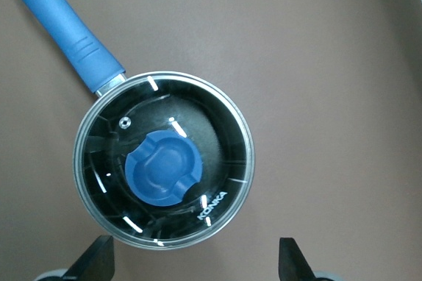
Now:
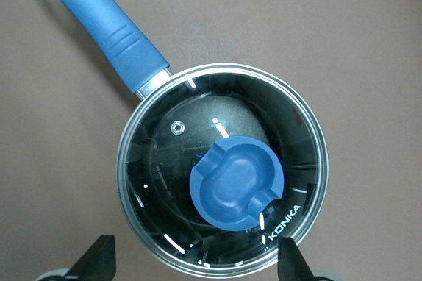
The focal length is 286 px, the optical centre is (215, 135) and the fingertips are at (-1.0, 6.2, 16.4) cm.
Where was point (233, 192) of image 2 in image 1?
[162, 176]
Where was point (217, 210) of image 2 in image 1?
[149, 189]
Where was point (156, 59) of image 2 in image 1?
[113, 65]
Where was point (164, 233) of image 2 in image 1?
[124, 216]
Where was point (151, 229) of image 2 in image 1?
[110, 212]
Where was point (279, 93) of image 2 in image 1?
[215, 98]
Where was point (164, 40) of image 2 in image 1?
[130, 48]
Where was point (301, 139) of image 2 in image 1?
[236, 137]
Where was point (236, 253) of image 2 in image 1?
[184, 231]
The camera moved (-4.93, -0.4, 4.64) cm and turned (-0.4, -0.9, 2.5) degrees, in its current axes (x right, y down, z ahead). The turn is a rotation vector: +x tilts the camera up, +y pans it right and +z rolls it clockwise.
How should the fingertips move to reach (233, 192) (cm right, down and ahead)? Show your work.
Match in image 1: (162, 176)
Lens distortion: small
With the camera's turn undone = (162, 176) rotated by (0.4, 0.9, -2.5) degrees = (168, 176)
Parallax in x = 168 - 233 = -65 px
Pixels from centre = 168 - 215 = -47 px
Depth = (focal length * move right - pixels from centre * move ahead) / parallax = (286 * (-4.93) - (-47) * 4.64) / (-65) = (-1409.98 - (-218.08)) / (-65) = -1191.9 / (-65) = 18.3 cm
Right of the camera = (x - centre x) * depth / focal length = (233 - 215) * 18.3 / 286 = 1.2 cm
Down from the camera = (y - centre y) * depth / focal length = (192 - 135) * 18.3 / 286 = 3.6 cm
From the fingertips = (right, down, depth) - fingertips = (1.2, 3.6, 18.3) - (-1.0, 6.2, 16.4) = (2.2, -2.6, 1.9) cm
Between the fingers? no
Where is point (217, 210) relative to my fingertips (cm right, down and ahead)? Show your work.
Match in image 1: (149, 189)
Lens distortion: small
With the camera's turn undone = (149, 189) rotated by (0.4, 0.9, -2.5) degrees = (156, 189)
Parallax in x = 156 - 217 = -61 px
Pixels from centre = 156 - 215 = -59 px
Depth = (focal length * move right - pixels from centre * move ahead) / parallax = (286 * (-4.93) - (-59) * 4.64) / (-61) = (-1409.98 - (-273.76)) / (-61) = -1136.22 / (-61) = 18.6 cm
Right of the camera = (x - centre x) * depth / focal length = (217 - 215) * 18.6 / 286 = 0.1 cm
Down from the camera = (y - centre y) * depth / focal length = (210 - 135) * 18.6 / 286 = 4.9 cm
From the fingertips = (right, down, depth) - fingertips = (0.1, 4.9, 18.6) - (-1.0, 6.2, 16.4) = (1.1, -1.3, 2.2) cm
Between the fingers? no
